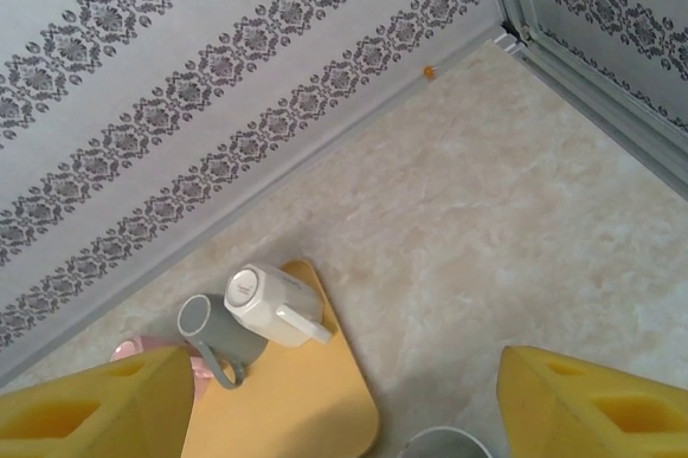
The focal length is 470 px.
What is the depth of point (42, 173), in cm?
65.6
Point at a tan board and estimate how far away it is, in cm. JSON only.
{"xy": [303, 413], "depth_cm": 53.7}
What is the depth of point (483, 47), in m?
0.696
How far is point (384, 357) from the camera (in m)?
0.527
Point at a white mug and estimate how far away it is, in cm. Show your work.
Location: (275, 305)
Edge pixels: (228, 281), (331, 333)
Apparent span = sqrt((331 - 228)^2 + (333 - 281)^2) = 115 px
Physical span ≈ 13.4 cm
Distance from the camera = focal length * physical span / apparent span = 470 * 13.4 / 115 = 54.8 cm
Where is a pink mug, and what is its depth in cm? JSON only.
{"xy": [135, 344], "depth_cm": 57.3}
